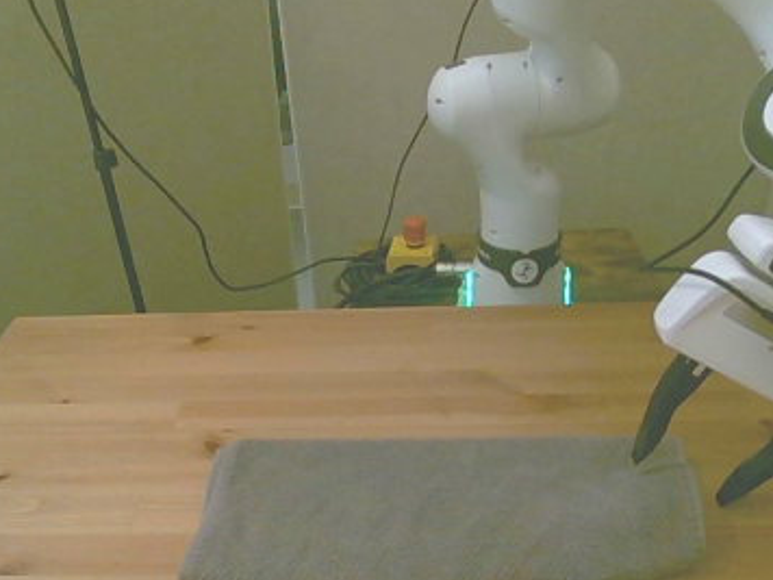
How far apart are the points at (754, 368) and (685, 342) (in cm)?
5.7
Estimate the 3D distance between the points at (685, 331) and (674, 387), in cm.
5.1
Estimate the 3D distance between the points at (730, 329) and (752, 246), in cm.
6.4
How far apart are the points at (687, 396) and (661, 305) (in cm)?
7.3
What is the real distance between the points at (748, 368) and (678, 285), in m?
0.079
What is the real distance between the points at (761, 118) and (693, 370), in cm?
18.4
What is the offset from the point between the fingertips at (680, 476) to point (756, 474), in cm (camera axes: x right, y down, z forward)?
5.4, -0.4, -1.7
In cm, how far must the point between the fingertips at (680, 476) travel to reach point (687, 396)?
8.1
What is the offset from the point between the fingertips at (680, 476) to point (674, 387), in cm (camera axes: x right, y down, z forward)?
-2.1, -7.3, -4.8
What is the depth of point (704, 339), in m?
0.616
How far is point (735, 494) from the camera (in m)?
0.684
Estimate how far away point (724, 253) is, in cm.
60.8
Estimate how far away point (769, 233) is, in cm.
58.5
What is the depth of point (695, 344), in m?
0.617
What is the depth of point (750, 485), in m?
0.679
